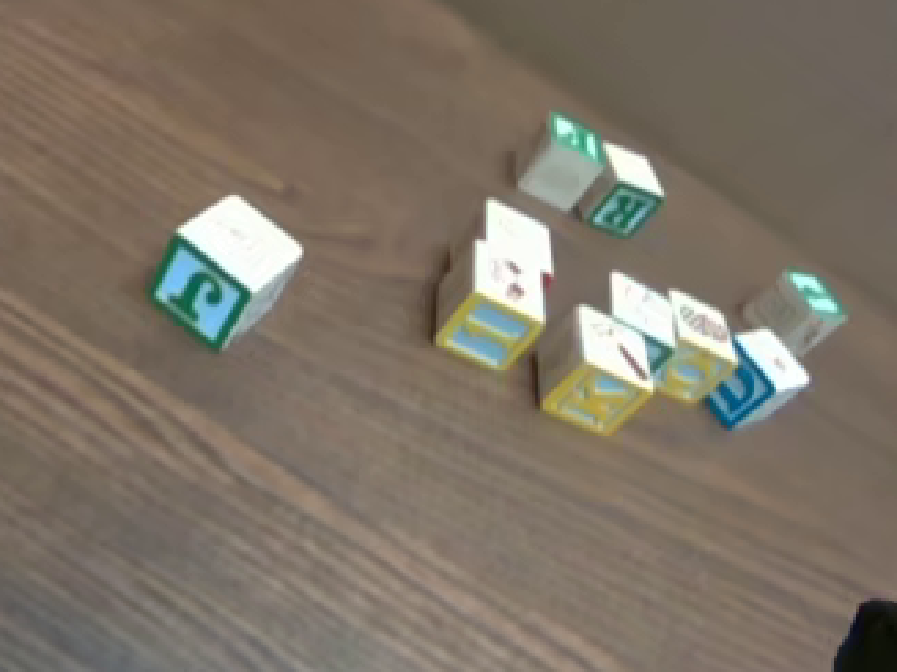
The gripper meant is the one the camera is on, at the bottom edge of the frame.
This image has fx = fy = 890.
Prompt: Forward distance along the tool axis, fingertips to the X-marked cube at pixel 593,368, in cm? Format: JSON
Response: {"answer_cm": 20.4}

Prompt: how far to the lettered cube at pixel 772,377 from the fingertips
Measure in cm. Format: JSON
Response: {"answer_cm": 31.7}

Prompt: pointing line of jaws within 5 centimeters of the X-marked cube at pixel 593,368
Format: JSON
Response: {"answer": false}

